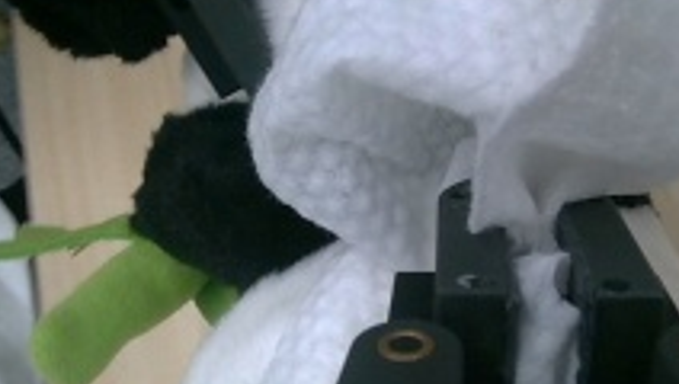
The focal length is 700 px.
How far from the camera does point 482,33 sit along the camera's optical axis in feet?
0.251

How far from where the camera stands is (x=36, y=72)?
308 mm

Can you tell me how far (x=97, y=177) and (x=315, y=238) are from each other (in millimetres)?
176

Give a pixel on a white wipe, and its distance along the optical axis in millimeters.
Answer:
[523,4], 74 millimeters

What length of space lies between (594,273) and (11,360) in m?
0.322

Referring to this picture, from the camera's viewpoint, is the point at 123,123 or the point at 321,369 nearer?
the point at 321,369

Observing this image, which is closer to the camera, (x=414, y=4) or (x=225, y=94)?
(x=414, y=4)

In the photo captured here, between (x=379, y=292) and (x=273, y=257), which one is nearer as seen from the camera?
(x=379, y=292)

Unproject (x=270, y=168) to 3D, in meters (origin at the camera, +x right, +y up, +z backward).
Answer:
(-0.009, 0.003, -0.095)

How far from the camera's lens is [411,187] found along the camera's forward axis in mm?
97

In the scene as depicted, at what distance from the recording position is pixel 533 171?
0.086 metres

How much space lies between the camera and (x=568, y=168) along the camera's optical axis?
86mm

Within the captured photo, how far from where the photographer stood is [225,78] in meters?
0.136

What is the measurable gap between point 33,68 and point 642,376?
0.293m

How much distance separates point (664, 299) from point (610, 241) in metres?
0.012

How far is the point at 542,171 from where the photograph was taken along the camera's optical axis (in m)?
0.086

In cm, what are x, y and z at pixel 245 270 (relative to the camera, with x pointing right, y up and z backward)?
(-1.6, -1.4, -13.0)

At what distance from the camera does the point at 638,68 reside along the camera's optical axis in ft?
0.247
